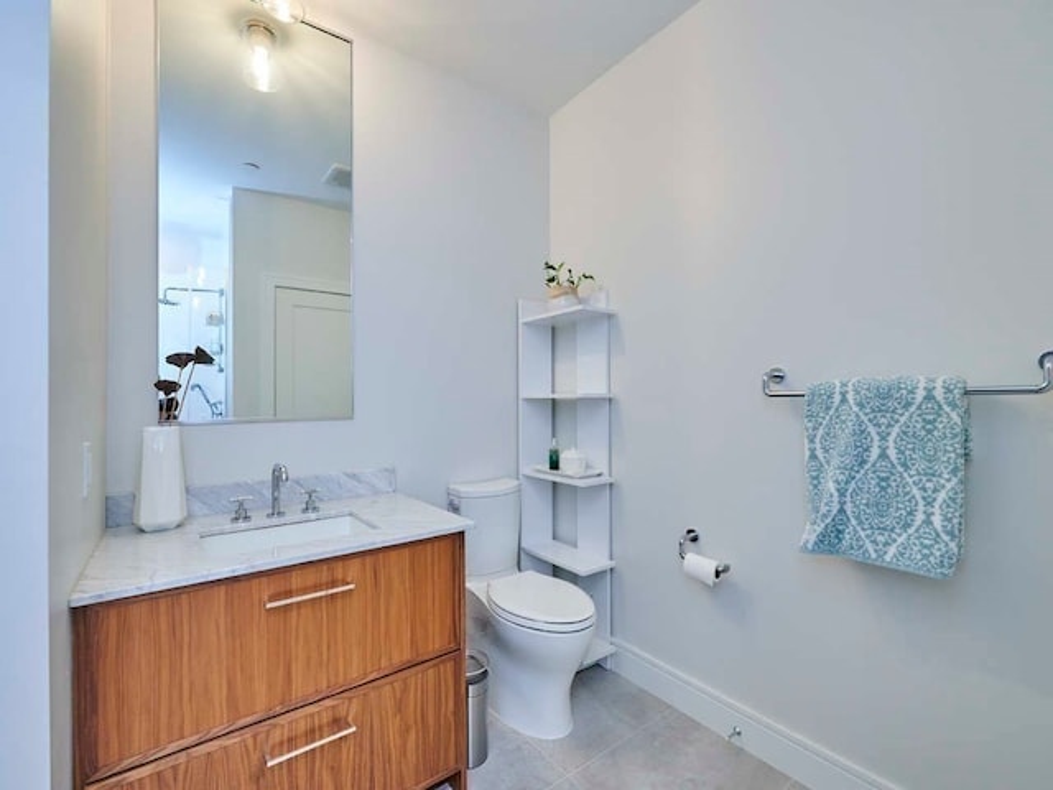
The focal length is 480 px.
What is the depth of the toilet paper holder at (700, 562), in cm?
184.7
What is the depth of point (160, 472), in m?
1.390
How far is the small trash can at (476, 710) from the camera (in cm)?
161.5
